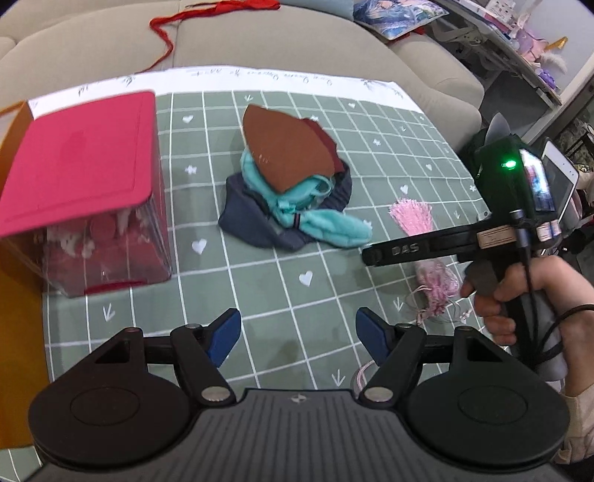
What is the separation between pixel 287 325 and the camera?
0.797ft

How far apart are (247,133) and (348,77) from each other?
0.387 metres

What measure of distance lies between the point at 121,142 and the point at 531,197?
27.5 centimetres

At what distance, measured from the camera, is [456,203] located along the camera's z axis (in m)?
0.406

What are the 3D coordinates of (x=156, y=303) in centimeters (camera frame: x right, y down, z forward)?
(-12.4, 4.9, 21.7)

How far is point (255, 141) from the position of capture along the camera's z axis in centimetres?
27.3

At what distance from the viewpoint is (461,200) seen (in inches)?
16.39

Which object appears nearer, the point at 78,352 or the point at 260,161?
the point at 78,352

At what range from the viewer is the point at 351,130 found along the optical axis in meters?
0.409

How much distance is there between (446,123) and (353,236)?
0.743 meters

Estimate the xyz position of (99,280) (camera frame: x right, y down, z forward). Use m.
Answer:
(-0.163, 0.027, 0.185)

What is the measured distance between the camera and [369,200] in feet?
1.130

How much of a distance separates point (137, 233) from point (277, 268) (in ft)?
0.462

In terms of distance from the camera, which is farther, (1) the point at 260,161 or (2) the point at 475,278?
(1) the point at 260,161

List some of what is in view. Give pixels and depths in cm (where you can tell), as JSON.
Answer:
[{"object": "red-lidded clear box", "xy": [82, 193]}, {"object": "beige sofa", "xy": [260, 41], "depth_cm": 50.0}]

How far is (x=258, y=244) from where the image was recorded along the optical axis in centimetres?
26.4

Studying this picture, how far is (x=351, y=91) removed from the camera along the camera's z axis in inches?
18.98

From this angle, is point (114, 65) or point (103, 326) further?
point (114, 65)
